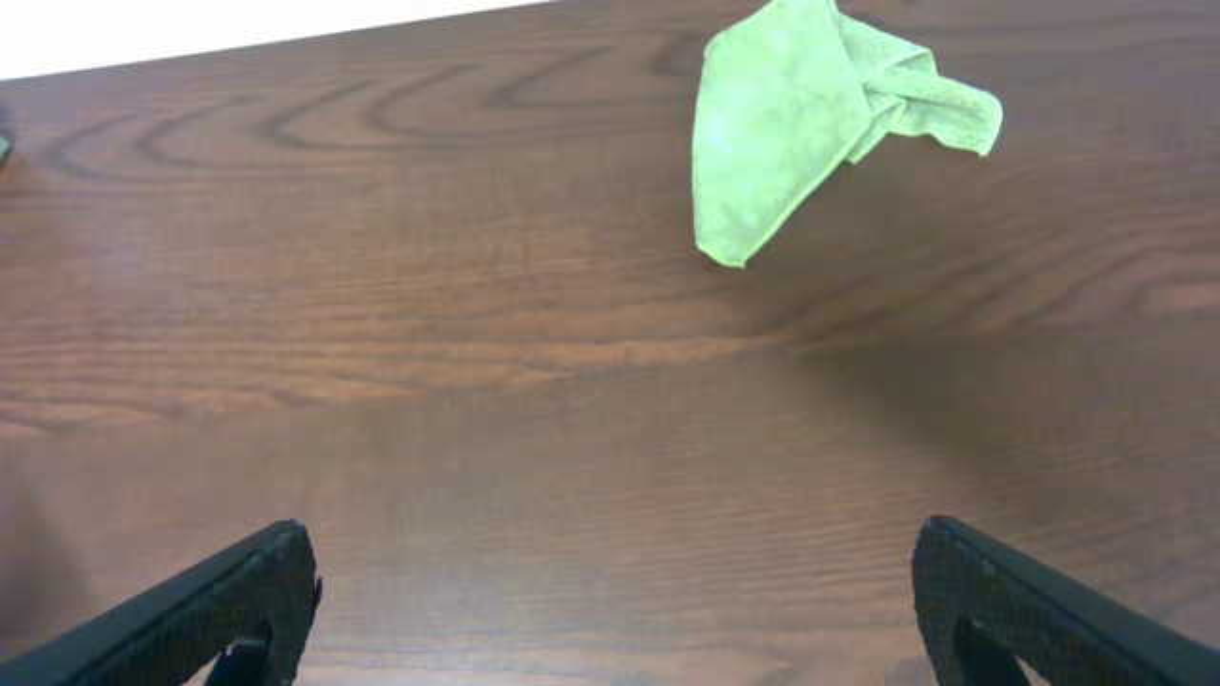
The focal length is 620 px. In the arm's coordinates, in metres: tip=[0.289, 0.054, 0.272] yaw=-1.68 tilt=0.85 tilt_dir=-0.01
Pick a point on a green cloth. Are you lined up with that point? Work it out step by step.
Green cloth: at (814, 84)
Spot straight below the gripper: (659, 601)
Gap right in the image ~ 0.118 m
Gap up in the image ~ 0.330 m
Image right, in the arm's axes = (cos(yaw), sin(yaw)) = (cos(-1.68), sin(-1.68)) = (-0.109, -0.994)
Image up, in the arm's axes = (-sin(yaw), cos(yaw)) = (0.994, -0.109)
Move = gap right * image right + gap up * image up = 0.118 * (-0.109, -0.994) + 0.330 * (0.994, -0.109) = (0.315, -0.153) m
Goal = tip + move = (0.289, 0.054) + (0.315, -0.153) = (0.604, -0.099) m
Distance to move = sqrt(0.315**2 + (-0.153)**2) = 0.350 m
Lined up (within 0.02 m)? 0.350 >= 0.02, so no
